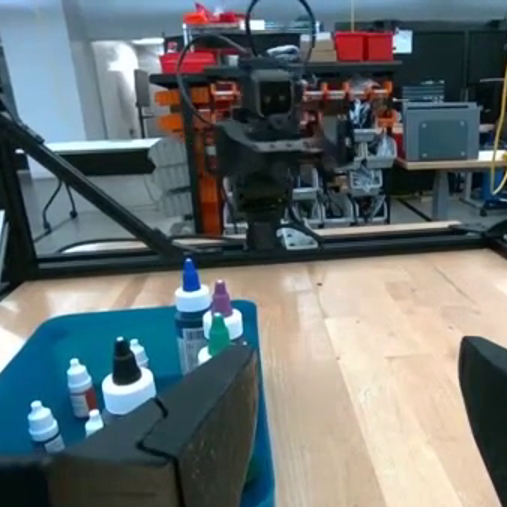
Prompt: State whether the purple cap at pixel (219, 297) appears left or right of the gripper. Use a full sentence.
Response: Measured against the claw, the purple cap at pixel (219, 297) lies left.

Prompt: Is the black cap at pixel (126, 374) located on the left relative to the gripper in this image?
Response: yes

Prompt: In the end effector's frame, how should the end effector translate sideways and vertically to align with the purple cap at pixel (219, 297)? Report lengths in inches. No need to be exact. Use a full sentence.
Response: To line the gripper up with the purple cap at pixel (219, 297) in its own frame, it should move 3 inches left and 3 inches down.

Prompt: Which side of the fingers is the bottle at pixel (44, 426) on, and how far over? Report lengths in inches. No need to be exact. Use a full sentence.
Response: Seen from the wrist camera, the bottle at pixel (44, 426) is offset from the fingertips by 8 inches left.

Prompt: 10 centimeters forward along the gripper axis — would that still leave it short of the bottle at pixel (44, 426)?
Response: yes

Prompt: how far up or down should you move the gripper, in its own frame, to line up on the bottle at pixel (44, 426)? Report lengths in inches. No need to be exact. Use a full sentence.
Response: The up/down move of the end effector in its own frame that lines it up with the bottle at pixel (44, 426) is 6 inches down.

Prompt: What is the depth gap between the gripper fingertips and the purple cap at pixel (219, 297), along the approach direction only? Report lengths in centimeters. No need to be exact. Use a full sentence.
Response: The axial distance from the jaws to the purple cap at pixel (219, 297) is 21 centimeters.

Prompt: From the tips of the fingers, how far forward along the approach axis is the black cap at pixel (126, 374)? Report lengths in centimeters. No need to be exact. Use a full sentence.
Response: Counting only the direction the gripper points, the black cap at pixel (126, 374) is ahead of the jaw tips by 13 centimeters.

